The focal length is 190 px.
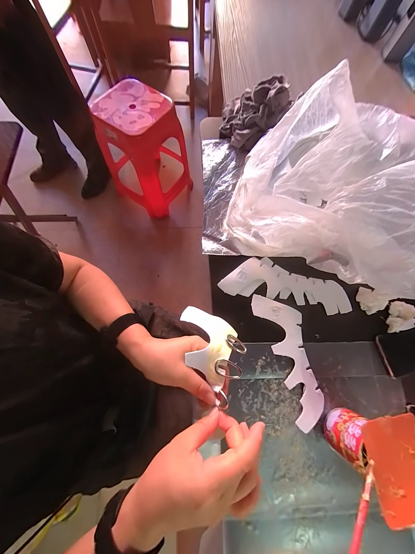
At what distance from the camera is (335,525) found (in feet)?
0.86

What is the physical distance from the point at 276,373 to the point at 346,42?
1.09m

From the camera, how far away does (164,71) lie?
1506 mm

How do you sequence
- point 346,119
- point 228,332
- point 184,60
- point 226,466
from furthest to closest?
point 184,60, point 346,119, point 228,332, point 226,466

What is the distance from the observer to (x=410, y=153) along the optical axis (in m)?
0.32

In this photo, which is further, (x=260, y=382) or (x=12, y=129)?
(x=12, y=129)

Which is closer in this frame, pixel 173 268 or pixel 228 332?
pixel 228 332

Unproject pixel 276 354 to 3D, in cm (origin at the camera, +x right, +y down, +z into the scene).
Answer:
(11.7, 13.2, 31.8)

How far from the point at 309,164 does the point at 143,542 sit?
0.54 meters

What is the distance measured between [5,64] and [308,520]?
5.345ft

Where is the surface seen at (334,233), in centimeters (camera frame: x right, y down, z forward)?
(21.0, -7.1, 30.9)

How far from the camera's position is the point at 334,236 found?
1.021 ft

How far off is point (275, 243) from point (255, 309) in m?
0.13

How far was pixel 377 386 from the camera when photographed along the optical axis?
31.6 cm

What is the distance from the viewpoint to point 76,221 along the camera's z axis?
1143 mm

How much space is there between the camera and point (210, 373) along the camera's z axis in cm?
23.4

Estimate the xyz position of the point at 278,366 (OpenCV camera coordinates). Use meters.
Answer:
(0.119, 0.150, 0.315)

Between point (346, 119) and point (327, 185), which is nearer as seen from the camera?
point (346, 119)

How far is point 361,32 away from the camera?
60.5cm

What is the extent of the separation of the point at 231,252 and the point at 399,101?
0.84 m

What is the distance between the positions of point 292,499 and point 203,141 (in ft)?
2.21

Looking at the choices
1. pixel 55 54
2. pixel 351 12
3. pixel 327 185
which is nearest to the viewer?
pixel 327 185

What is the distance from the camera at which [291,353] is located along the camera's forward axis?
0.32 m
